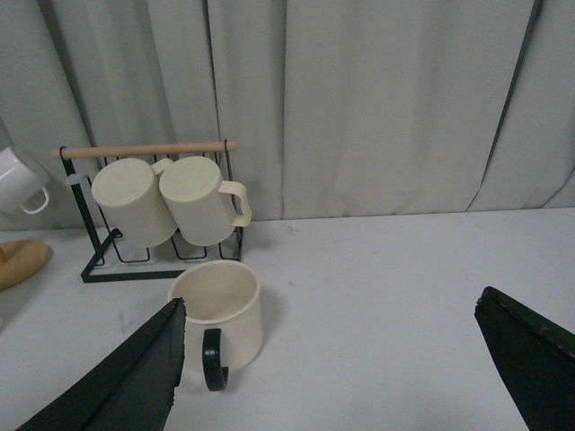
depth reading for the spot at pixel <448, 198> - 634 millimeters
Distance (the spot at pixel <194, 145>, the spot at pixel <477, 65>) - 407 millimeters
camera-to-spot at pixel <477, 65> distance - 494 millimeters
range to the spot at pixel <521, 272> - 516 millimeters
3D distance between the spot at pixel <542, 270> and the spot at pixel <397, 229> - 217 millimeters
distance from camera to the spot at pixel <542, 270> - 520 millimeters
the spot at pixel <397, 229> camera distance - 622 millimeters
